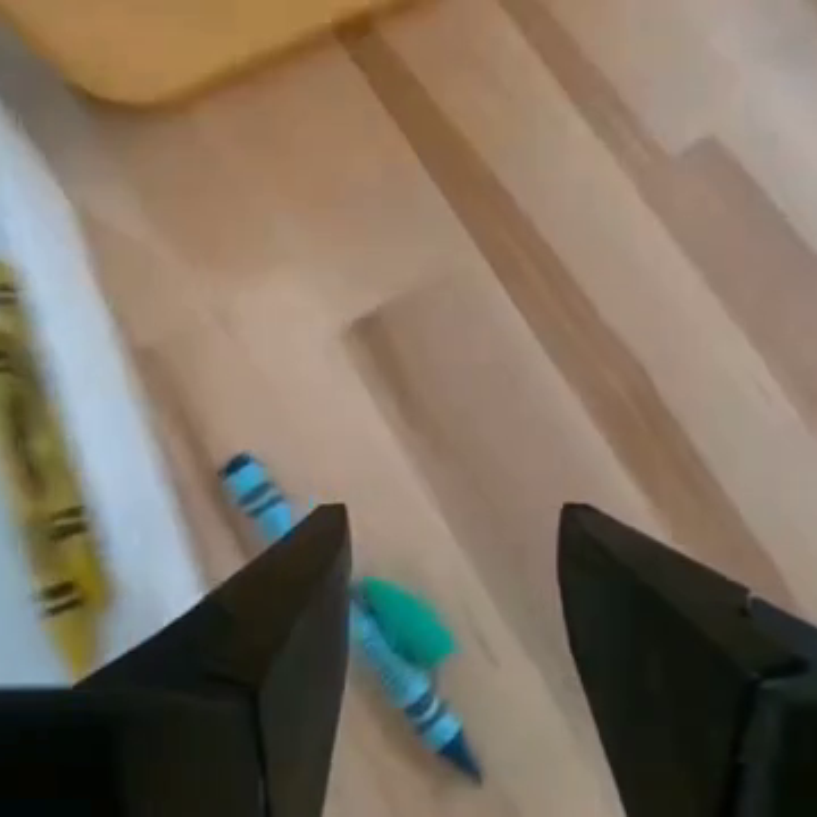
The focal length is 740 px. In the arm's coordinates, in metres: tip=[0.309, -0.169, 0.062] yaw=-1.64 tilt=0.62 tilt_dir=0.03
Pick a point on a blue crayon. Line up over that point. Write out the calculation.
Blue crayon: pixel (257, 495)
Where the gripper would land: (461, 559)
Offset right in the picture ≈ -0.049 m
Offset up in the picture ≈ 0.015 m
Picture right, in the arm's axes = (cos(yaw), sin(yaw)) = (cos(-1.64), sin(-1.64)) = (-0.069, -0.998)
Picture up, in the arm's axes = (-sin(yaw), cos(yaw)) = (0.998, -0.069)
Move = offset right × picture right + offset up × picture up = -0.049 × (-0.069, -0.998) + 0.015 × (0.998, -0.069) = (0.018, 0.048) m
Goal = tip + move = (0.309, -0.169) + (0.018, 0.048) = (0.327, -0.121) m
Distance to move = √(0.018² + 0.048²) = 0.051 m
Lined up to begin with (within 0.02 m)? 0.051 ≥ 0.02, so no
